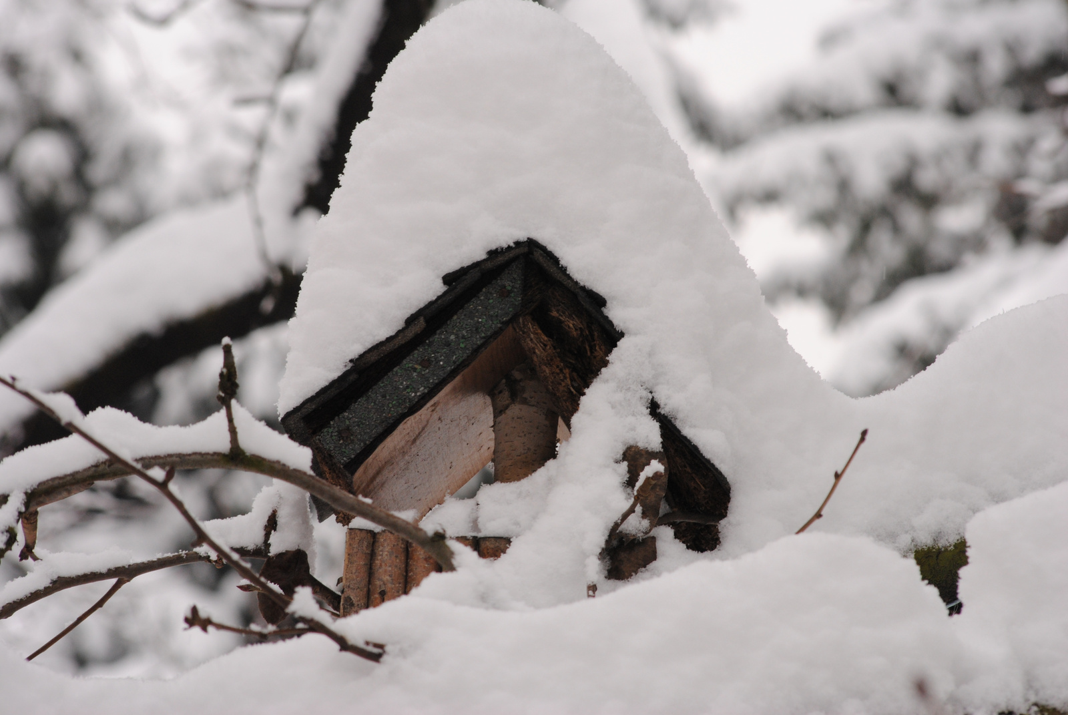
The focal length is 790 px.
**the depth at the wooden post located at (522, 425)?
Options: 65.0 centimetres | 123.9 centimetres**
65.0 centimetres

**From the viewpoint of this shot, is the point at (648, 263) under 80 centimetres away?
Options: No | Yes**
Yes

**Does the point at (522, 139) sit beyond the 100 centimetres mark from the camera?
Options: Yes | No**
No

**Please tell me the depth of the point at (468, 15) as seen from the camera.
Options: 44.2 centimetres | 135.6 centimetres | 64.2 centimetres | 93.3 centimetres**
64.2 centimetres

